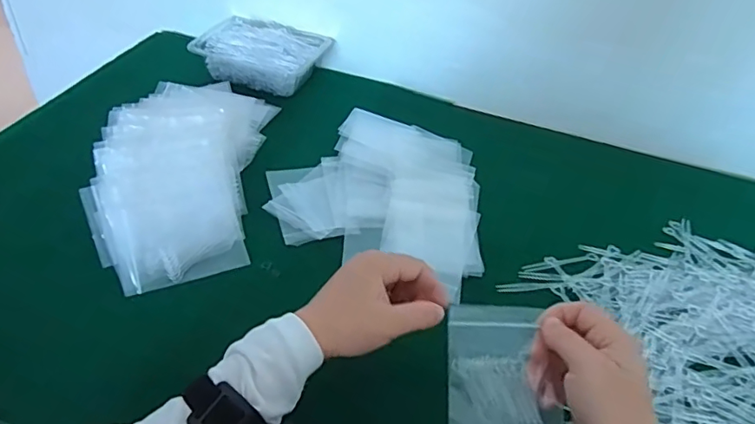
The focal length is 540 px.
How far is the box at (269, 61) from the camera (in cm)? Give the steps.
Opposite edges: (193, 39), (312, 71)
Actual span: about 17.8 cm
Apparent span = sqrt((312 - 193)^2 + (71 - 39)^2) = 123 px
Depth = focal length * actual span / apparent span = 540 * 17.8 / 123 = 78.1 cm
